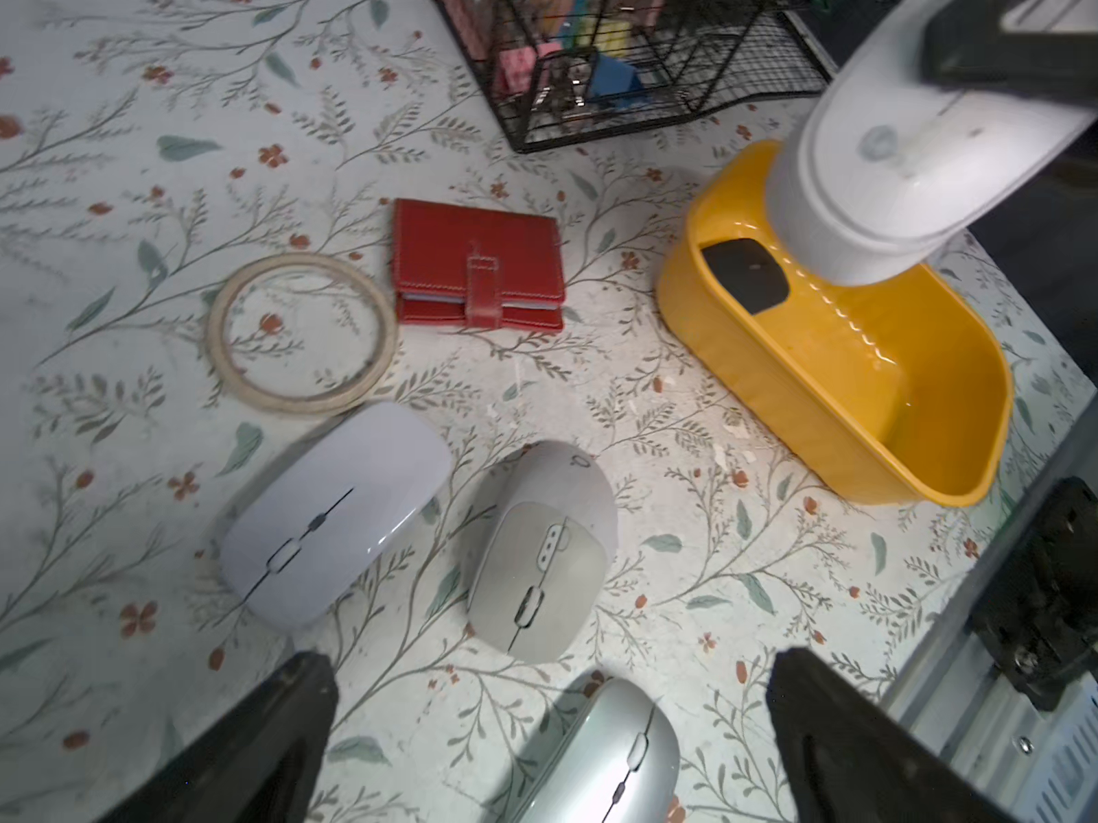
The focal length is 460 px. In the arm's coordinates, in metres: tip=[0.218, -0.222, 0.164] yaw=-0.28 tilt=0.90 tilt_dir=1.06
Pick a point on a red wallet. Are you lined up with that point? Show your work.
Red wallet: pixel (475, 267)
Going straight down, the gripper lands at: (462, 640)
Error right in the image ~ -0.007 m (measured parallel to the ground, though from here the point appears right of the landing spot)
Error up in the image ~ 0.191 m
Image right, in the arm's axes = (cos(yaw), sin(yaw)) = (cos(-0.28), sin(-0.28)) = (0.961, -0.276)
Image up, in the arm's axes = (-sin(yaw), cos(yaw)) = (0.276, 0.961)
Move = error right * image right + error up * image up = -0.007 * (0.961, -0.276) + 0.191 * (0.276, 0.961) = (0.046, 0.185) m
Goal = tip + move = (0.218, -0.222) + (0.046, 0.185) = (0.264, -0.037) m
Distance to move = sqrt(0.046**2 + 0.185**2) = 0.191 m
Lined up (within 0.02 m)? 0.191 >= 0.02, so no
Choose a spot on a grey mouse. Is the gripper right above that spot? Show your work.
Grey mouse: pixel (608, 778)
Going straight down, the gripper lands at: (462, 640)
Error right in the image ~ 0.067 m
Error up in the image ~ -0.055 m
Image right, in the arm's axes = (cos(yaw), sin(yaw)) = (cos(-0.28), sin(-0.28)) = (0.961, -0.276)
Image up, in the arm's axes = (-sin(yaw), cos(yaw)) = (0.276, 0.961)
Move = error right * image right + error up * image up = 0.067 * (0.961, -0.276) + (-0.055) * (0.276, 0.961) = (0.049, -0.071) m
Goal = tip + move = (0.218, -0.222) + (0.049, -0.071) = (0.267, -0.293) m
Distance to move = sqrt(0.049**2 + (-0.071)**2) = 0.086 m
Lined up (within 0.02 m)? 0.086 >= 0.02, so no
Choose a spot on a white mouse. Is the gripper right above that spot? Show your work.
White mouse: pixel (548, 555)
Going straight down, the gripper lands at: (462, 640)
Error right in the image ~ 0.035 m
Error up in the image ~ 0.035 m
Image right, in the arm's axes = (cos(yaw), sin(yaw)) = (cos(-0.28), sin(-0.28)) = (0.961, -0.276)
Image up, in the arm's axes = (-sin(yaw), cos(yaw)) = (0.276, 0.961)
Move = error right * image right + error up * image up = 0.035 * (0.961, -0.276) + 0.035 * (0.276, 0.961) = (0.043, 0.024) m
Goal = tip + move = (0.218, -0.222) + (0.043, 0.024) = (0.261, -0.198) m
Distance to move = sqrt(0.043**2 + 0.024**2) = 0.049 m
Lined up (within 0.02 m)? 0.049 >= 0.02, so no
